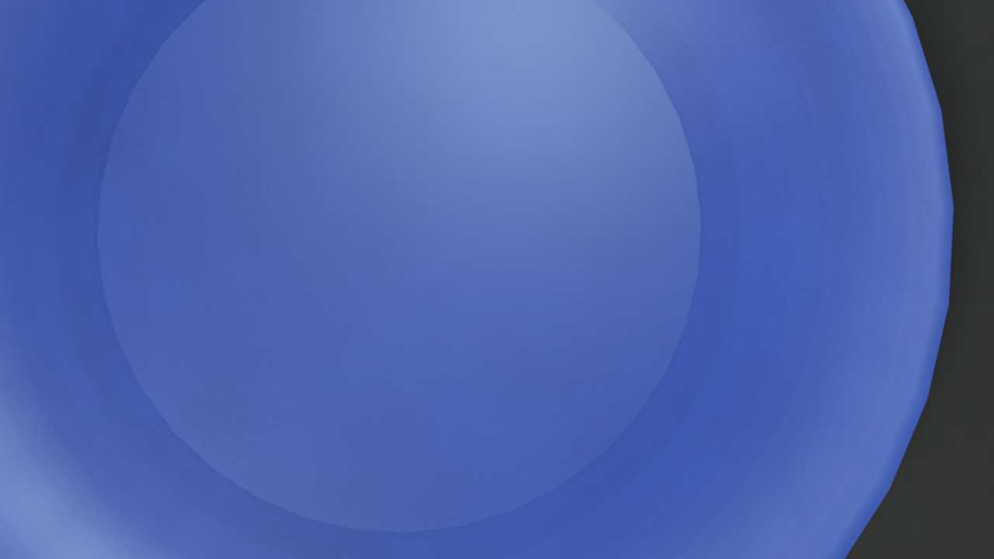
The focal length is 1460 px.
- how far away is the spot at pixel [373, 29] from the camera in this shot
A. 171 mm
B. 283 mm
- B. 283 mm
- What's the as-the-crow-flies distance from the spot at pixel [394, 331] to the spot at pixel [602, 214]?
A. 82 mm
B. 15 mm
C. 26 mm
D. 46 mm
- D. 46 mm
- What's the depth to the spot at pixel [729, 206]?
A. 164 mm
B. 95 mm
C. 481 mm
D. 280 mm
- D. 280 mm
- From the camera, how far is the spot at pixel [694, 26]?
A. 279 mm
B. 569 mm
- A. 279 mm
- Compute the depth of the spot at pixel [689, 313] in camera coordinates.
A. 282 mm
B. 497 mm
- A. 282 mm
